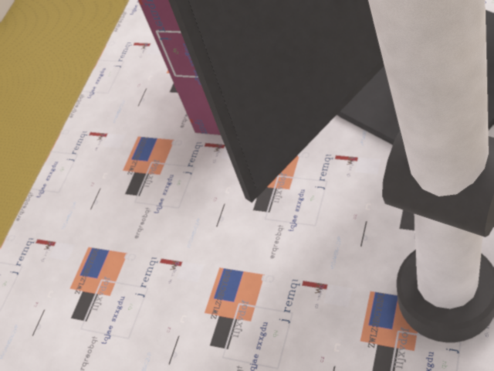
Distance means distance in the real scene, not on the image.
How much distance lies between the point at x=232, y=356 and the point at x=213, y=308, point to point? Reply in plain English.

distance from the point at x=232, y=356 to the point at x=213, y=308 is roughly 6 centimeters

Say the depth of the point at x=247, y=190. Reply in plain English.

In this image, the depth of the point at x=247, y=190 is roughly 61 centimeters.

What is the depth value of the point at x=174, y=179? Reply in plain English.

The depth of the point at x=174, y=179 is 80 centimeters.

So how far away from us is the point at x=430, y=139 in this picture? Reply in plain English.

The estimated depth of the point at x=430, y=139 from the camera is 40 centimeters.

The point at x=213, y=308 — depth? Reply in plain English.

From the lens, the point at x=213, y=308 is about 70 centimeters away.

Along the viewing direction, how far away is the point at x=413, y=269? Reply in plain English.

The estimated depth of the point at x=413, y=269 from the camera is 64 centimeters.

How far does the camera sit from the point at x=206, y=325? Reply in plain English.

Along the camera's viewing axis, the point at x=206, y=325 is 69 centimeters out.

